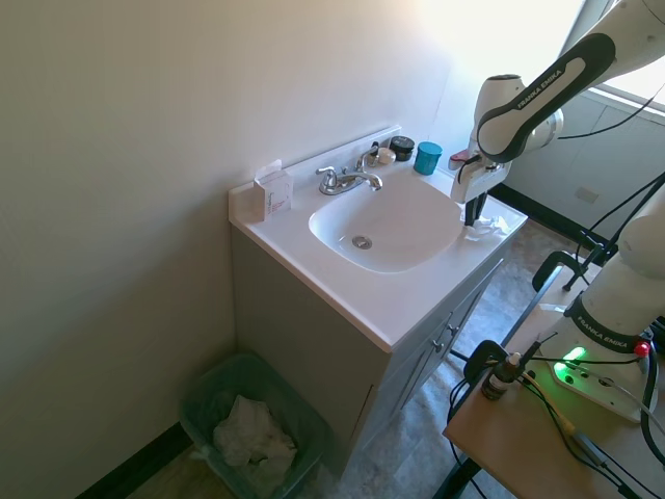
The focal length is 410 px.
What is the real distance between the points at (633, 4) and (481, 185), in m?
0.410
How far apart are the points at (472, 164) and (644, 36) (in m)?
0.356
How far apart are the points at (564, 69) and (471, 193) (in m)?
0.318
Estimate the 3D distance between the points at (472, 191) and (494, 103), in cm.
18.6
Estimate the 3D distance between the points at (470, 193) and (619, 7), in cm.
39.9
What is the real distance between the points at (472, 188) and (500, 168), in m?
0.118
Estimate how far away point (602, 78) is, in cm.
61.6
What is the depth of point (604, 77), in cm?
61.4
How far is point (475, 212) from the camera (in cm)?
97.5
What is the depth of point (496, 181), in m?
0.962
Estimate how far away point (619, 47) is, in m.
0.585
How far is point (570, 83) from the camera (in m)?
0.627
